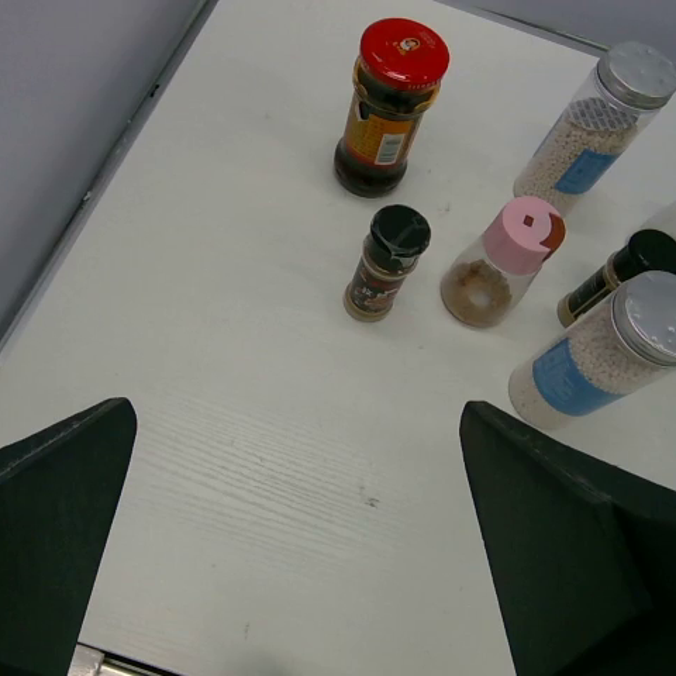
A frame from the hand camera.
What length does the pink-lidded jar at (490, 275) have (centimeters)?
11.3 centimeters
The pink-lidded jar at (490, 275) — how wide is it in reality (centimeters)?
4.8 centimeters
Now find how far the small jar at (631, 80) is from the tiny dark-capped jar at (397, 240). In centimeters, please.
20.9 centimeters
